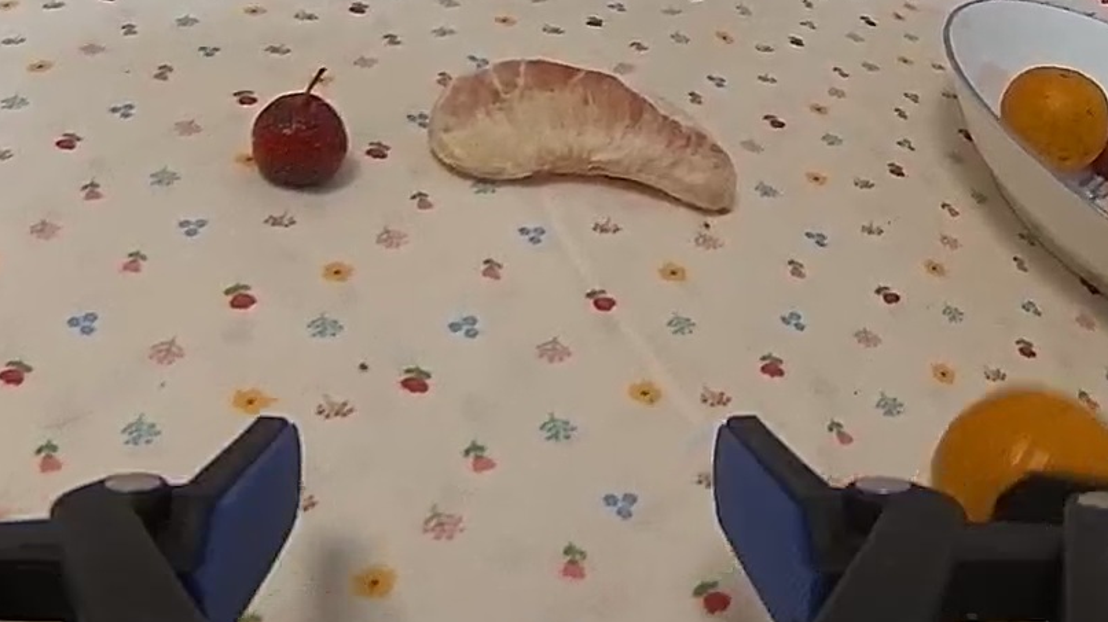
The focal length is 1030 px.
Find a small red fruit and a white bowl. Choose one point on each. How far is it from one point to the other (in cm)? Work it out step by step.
Small red fruit: pixel (298, 142), depth ≈ 26.1 cm
White bowl: pixel (993, 36), depth ≈ 38.0 cm
Gap across the image ≈ 25.5 cm
Depth gap = 38.0 − 26.1 = 11.9 cm
Distance = √(gap across the image² + depth gap²) = √(25.5² + 11.9²) = 28.1 cm
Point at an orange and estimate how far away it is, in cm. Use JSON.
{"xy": [1055, 111], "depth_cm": 32.6}
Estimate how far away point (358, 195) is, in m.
0.272
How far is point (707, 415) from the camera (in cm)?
23.1
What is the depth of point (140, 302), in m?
0.226
